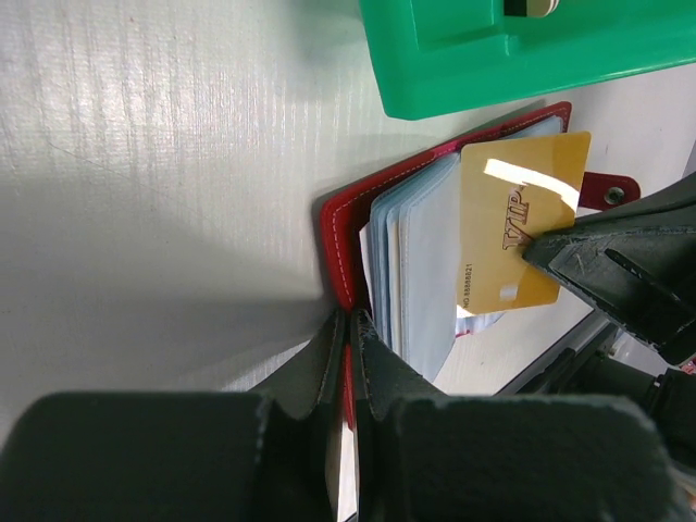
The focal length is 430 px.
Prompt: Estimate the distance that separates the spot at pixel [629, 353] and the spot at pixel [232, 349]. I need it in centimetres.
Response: 53.6 centimetres.

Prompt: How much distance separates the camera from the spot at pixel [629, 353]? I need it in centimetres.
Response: 50.6 centimetres.

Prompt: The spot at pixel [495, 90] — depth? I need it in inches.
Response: 3.9 inches.

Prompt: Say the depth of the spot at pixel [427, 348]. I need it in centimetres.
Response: 16.5 centimetres.

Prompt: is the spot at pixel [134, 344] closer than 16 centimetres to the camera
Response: Yes.

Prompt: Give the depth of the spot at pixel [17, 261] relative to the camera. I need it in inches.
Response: 3.2 inches.

